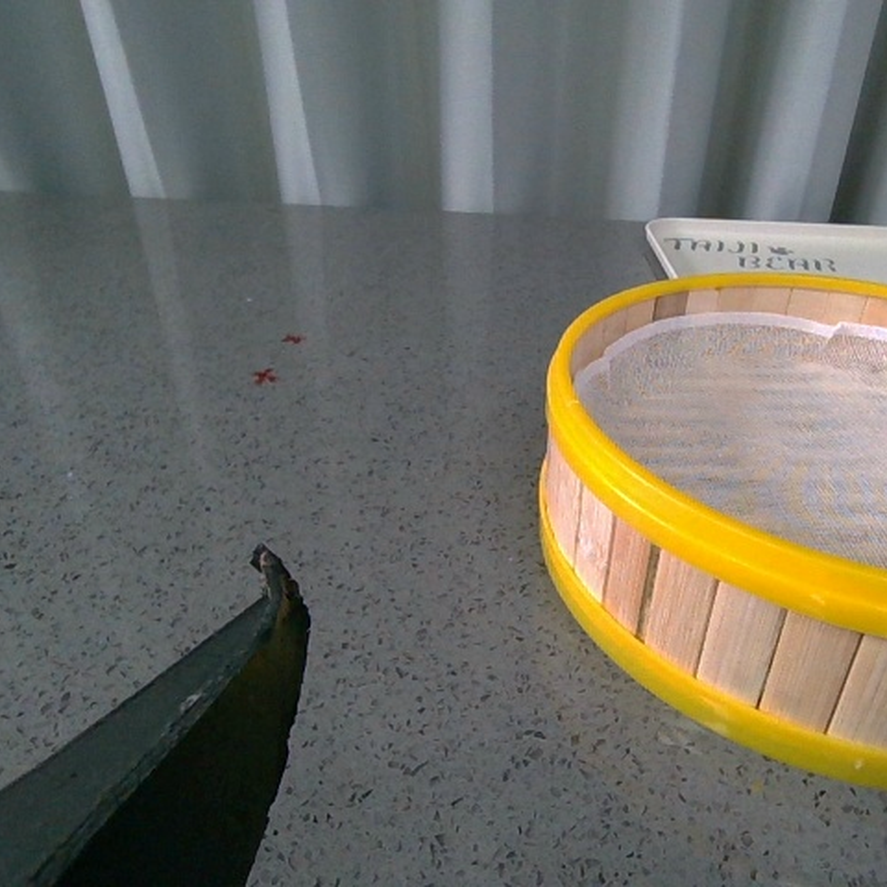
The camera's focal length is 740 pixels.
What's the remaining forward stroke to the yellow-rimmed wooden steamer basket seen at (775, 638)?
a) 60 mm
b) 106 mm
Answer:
a) 60 mm
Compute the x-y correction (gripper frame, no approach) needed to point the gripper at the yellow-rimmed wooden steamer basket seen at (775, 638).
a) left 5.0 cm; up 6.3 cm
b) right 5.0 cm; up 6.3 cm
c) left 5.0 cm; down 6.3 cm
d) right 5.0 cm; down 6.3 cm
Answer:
d) right 5.0 cm; down 6.3 cm
